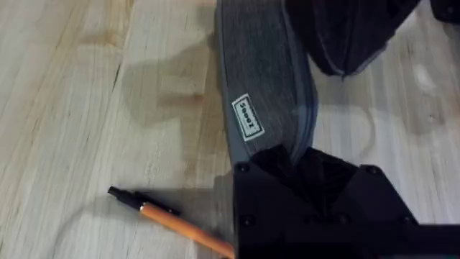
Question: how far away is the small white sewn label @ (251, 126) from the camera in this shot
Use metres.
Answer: Roughly 0.22 m.

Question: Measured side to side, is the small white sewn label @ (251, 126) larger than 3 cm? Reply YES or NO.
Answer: NO

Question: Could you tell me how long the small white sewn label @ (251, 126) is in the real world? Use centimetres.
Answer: Looks like 4 cm.

